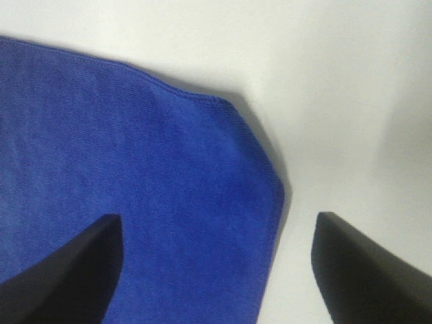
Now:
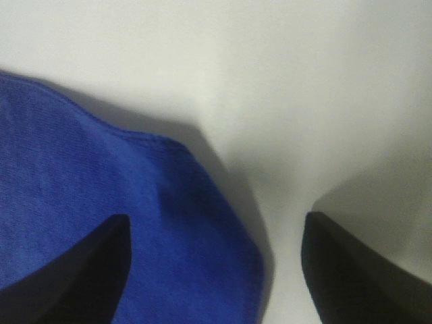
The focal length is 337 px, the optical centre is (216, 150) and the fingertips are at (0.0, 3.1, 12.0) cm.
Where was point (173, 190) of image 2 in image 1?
[223, 138]
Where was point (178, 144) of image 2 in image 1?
[230, 103]
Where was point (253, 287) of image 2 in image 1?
[276, 206]
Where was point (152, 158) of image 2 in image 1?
[212, 113]
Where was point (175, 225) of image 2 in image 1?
[220, 166]
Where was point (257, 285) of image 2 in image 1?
[279, 204]
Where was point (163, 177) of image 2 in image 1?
[217, 128]
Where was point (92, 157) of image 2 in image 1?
[160, 119]
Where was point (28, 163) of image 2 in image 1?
[107, 126]
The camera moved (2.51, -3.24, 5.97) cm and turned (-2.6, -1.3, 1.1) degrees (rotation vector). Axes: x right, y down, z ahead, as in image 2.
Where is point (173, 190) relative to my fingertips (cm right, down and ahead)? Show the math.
In image 1: (223, 138)
Lens distortion: small
With the camera's turn undone = (223, 138) rotated by (2.6, 1.3, -1.1) degrees = (230, 122)
Shift in y = 122 - 190 = -68 px
Pixels from centre = 122 - 150 = -28 px
Depth = (focal length * move down - pixels from centre * move ahead) / shift = (337 * (-3.24) - (-28) * 5.97) / (-68) = (-1091.88 - (-167.16)) / (-68) = -924.72 / (-68) = 13.6 cm
Right of the camera = (x - centre x) * depth / focal length = (173 - 216) * 13.6 / 337 = -1.7 cm
Down from the camera = (y - centre y) * depth / focal length = (190 - 150) * 13.6 / 337 = 1.6 cm
From the fingertips = (right, down, depth) - fingertips = (-1.7, 1.6, 13.6) - (0.0, 3.1, 12.0) = (-1.7, -1.5, 1.6) cm
Between the fingers? no
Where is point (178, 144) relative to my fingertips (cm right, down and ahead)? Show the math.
In image 1: (230, 103)
Lens distortion: small
With the camera's turn undone = (230, 103) rotated by (2.6, 1.3, -1.1) degrees = (237, 87)
Shift in x = 237 - 178 = 59 px
Pixels from centre = 237 - 216 = 21 px
Depth = (focal length * move right - pixels from centre * move ahead) / shift = (337 * 2.51 - 21 * 5.97) / 59 = (845.87 - 125.37) / 59 = 720.5 / 59 = 12.2 cm
Right of the camera = (x - centre x) * depth / focal length = (178 - 216) * 12.2 / 337 = -1.4 cm
Down from the camera = (y - centre y) * depth / focal length = (144 - 150) * 12.2 / 337 = -0.2 cm
From the fingertips = (right, down, depth) - fingertips = (-1.4, -0.2, 12.2) - (0.0, 3.1, 12.0) = (-1.4, -3.3, 0.2) cm
Between the fingers? no
